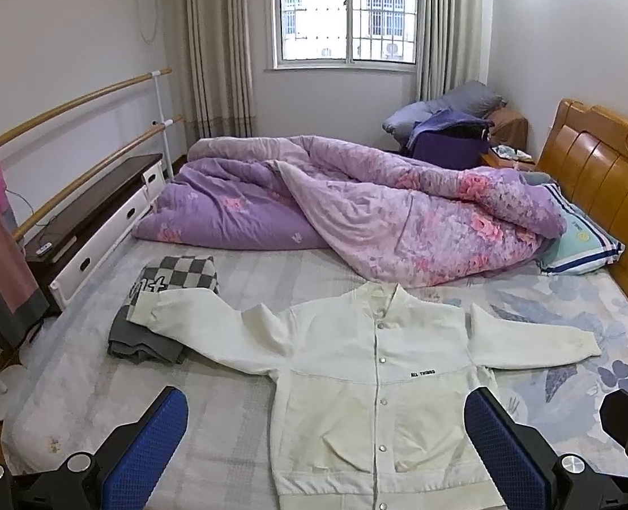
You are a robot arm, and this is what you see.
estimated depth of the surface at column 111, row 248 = 201 centimeters
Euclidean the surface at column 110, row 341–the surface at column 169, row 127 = 276 centimeters
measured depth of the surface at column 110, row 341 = 80 centimeters
